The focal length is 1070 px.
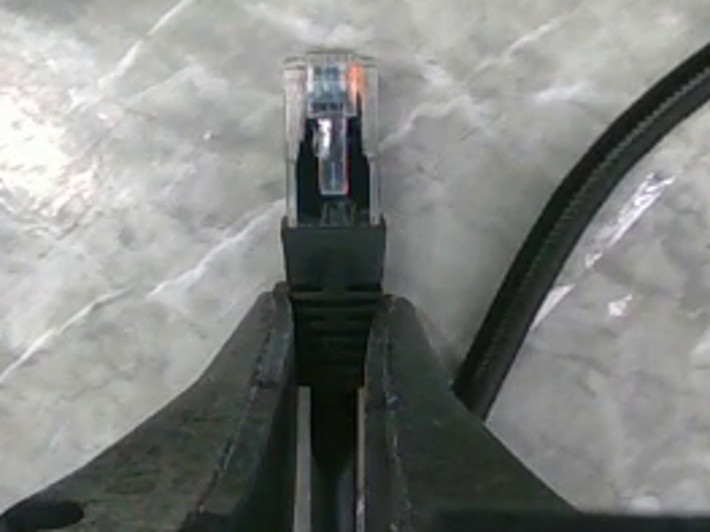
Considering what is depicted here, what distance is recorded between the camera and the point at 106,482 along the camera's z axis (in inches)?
3.34

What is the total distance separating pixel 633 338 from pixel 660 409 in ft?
0.039

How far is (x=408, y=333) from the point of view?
4.97 inches

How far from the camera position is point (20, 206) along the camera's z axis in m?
0.149

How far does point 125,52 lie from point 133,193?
19mm

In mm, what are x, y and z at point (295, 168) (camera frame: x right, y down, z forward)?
(-8, -13, 136)

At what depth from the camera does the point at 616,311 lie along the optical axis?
15.5 centimetres

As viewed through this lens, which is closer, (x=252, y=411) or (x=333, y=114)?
(x=252, y=411)

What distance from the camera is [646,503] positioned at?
6.38 inches

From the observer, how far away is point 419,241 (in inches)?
5.96

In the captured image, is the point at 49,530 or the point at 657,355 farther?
the point at 657,355

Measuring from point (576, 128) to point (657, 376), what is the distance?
3.9cm

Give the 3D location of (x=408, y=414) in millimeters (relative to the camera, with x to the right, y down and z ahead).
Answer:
(5, 14, 100)

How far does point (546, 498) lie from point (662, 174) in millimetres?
80

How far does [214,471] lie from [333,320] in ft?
0.161

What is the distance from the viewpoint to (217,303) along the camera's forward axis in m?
0.153

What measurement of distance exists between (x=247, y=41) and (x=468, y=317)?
0.164 ft

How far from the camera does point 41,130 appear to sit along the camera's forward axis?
5.75 inches

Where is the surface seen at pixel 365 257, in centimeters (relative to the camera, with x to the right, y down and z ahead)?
(0.1, -0.1, 13.7)

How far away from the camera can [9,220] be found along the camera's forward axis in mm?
149

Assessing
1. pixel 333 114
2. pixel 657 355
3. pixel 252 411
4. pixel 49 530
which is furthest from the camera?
pixel 657 355

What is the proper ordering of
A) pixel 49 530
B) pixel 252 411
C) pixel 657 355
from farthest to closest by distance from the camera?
1. pixel 657 355
2. pixel 252 411
3. pixel 49 530

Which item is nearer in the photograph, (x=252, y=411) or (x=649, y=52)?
(x=252, y=411)
